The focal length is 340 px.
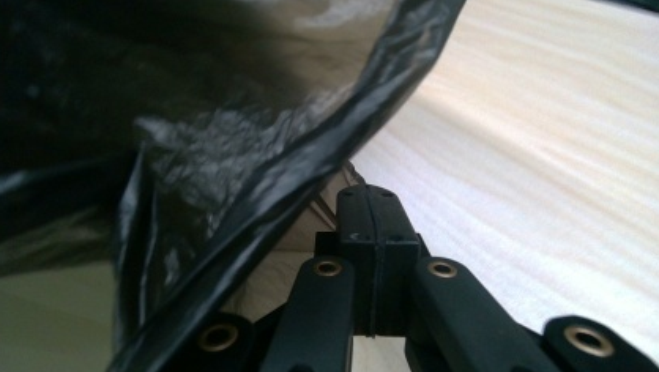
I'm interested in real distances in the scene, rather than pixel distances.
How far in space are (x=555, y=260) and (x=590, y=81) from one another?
0.15 metres

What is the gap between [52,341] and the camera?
19.5 centimetres

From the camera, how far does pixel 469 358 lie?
52 millimetres

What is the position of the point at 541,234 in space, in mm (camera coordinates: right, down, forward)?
(115, 26, 186)

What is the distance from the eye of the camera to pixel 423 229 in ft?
0.66

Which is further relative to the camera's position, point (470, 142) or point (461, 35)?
point (461, 35)

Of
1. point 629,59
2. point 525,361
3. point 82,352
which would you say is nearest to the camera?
point 525,361

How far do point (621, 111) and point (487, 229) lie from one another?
13.1 centimetres

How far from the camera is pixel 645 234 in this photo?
0.577 ft

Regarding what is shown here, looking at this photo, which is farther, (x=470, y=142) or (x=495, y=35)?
(x=495, y=35)

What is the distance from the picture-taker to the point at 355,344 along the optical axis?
0.17 m

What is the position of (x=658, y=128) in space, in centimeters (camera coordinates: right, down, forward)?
(20.4, -3.6, 21.2)

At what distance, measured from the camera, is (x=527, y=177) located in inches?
8.16

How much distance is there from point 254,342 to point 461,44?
0.30m

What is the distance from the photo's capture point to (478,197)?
8.08 inches

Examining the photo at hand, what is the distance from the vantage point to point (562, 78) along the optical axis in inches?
9.87

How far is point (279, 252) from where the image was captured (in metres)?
0.20

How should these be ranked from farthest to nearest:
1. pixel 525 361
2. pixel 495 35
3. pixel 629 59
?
pixel 495 35, pixel 629 59, pixel 525 361

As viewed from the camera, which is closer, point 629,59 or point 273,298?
point 273,298

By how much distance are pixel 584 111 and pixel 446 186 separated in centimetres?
11.2

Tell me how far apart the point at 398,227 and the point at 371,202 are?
2.6cm

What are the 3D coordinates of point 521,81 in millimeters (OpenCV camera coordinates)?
(144, -79, 256)

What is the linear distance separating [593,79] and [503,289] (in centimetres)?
17.9
